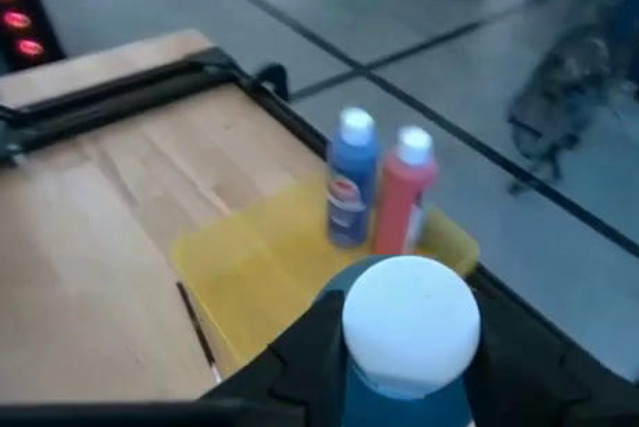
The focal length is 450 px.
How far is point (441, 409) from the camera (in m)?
0.102
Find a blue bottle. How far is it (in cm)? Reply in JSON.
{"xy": [354, 175], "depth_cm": 43.6}
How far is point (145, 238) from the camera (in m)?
0.505
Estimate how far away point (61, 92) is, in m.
0.657
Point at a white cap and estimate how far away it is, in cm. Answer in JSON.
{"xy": [407, 319], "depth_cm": 8.8}
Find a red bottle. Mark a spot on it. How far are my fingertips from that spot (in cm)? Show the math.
Where the fingertips would meet: pixel (408, 311), depth: about 10.9 cm
Red bottle: pixel (406, 185), depth: about 41.7 cm
Forward = object depth - fingertip depth = 41.7 - 10.9 = 30.8 cm
Right of the fingertips: about 2.8 cm
Down from the fingertips: about -6.3 cm
Distance = sqrt(forward^2 + right^2 + down^2) = sqrt(30.8^2 + 2.8^2 + (-6.3)^2) = 31.6 cm
